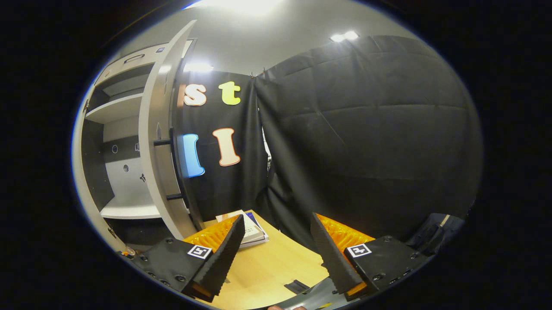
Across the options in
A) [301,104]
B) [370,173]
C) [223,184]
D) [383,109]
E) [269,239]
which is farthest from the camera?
[223,184]

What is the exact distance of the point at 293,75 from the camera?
0.775 metres

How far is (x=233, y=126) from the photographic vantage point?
3.298ft

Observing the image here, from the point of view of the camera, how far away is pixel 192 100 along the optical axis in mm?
760

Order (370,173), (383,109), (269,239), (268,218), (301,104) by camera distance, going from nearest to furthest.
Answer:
1. (383,109)
2. (370,173)
3. (269,239)
4. (301,104)
5. (268,218)

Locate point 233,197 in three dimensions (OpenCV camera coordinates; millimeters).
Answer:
(-320, 335, 954)

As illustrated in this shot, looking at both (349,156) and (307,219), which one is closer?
(349,156)

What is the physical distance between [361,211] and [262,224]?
585mm

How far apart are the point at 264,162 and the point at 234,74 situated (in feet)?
3.242

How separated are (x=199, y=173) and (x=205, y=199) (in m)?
0.215

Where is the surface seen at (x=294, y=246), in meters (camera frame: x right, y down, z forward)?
(0.091, 0.503, 0.553)

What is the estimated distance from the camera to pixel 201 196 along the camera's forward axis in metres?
0.785

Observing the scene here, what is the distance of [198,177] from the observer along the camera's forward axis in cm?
78.6

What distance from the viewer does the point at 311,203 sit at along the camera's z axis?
79.1 cm

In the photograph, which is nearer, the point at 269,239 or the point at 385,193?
the point at 385,193

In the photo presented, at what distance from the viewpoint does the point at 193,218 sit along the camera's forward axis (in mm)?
366

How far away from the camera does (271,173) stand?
111.0 centimetres

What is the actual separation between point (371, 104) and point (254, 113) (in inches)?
35.41

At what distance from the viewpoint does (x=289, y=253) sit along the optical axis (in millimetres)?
499

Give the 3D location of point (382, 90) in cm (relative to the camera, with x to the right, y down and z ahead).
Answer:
(47.6, -34.6, 40.2)

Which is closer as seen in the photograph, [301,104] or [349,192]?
[349,192]

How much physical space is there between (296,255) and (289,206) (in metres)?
0.494

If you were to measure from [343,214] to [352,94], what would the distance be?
719 millimetres
